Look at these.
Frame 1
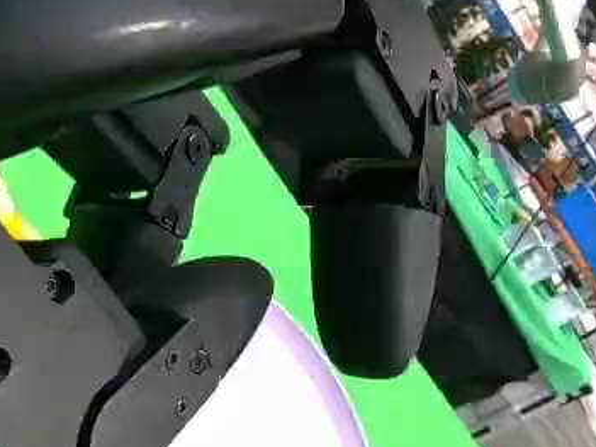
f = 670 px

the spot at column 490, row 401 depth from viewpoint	47.2 inches
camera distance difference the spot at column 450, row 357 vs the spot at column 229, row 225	26.5 inches
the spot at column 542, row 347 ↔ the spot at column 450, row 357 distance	6.6 inches
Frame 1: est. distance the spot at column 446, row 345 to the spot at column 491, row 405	5.7 inches
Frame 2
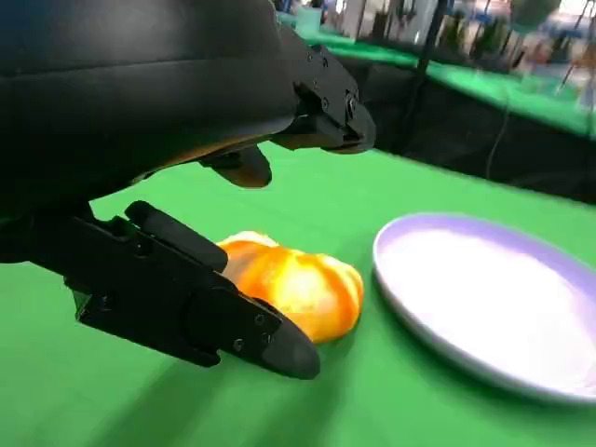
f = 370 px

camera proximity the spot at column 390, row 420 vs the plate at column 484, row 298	the spot at column 390, row 420
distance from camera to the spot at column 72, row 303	8.8 inches
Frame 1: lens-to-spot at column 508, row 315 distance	44.2 inches
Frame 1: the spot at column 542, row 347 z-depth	43.4 inches
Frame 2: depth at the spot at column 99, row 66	2.2 inches
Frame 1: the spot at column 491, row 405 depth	47.2 inches
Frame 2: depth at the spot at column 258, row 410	7.1 inches
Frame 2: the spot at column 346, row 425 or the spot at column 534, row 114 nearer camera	the spot at column 346, row 425
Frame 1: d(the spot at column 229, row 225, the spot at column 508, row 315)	29.4 inches
